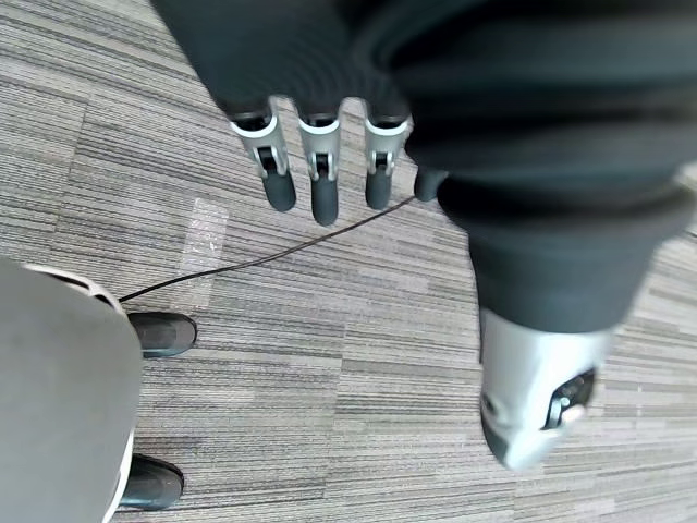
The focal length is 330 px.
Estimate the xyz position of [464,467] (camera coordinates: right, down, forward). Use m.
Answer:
(0.239, 0.446, 0.743)

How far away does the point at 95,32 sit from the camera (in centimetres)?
52.3

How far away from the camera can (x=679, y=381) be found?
3.881 ft

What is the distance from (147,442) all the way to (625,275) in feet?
2.104

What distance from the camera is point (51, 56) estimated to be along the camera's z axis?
496 millimetres

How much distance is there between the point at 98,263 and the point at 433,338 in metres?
0.635

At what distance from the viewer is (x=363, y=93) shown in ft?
0.264

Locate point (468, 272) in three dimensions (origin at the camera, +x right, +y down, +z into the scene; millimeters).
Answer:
(267, 6, 797)

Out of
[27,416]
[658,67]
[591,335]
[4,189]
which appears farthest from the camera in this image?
[4,189]

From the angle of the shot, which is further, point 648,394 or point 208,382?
point 648,394

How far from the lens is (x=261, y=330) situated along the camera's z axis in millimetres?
589

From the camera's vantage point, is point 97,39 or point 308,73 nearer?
point 308,73

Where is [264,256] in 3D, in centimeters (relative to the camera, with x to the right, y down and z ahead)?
(-17.3, -2.5, 60.1)

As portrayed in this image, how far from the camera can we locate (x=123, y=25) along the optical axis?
539mm

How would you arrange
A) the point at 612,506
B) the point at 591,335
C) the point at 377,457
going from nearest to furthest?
the point at 591,335 → the point at 377,457 → the point at 612,506

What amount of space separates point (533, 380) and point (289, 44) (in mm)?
96

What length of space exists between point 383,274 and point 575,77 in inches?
25.81

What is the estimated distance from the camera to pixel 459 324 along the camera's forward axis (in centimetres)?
77.2

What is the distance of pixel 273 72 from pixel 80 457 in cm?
16.6

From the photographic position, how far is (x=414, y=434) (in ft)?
2.290

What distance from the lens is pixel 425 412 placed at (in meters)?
0.713

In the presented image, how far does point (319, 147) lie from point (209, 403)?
1.745 ft

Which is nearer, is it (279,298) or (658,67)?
(658,67)
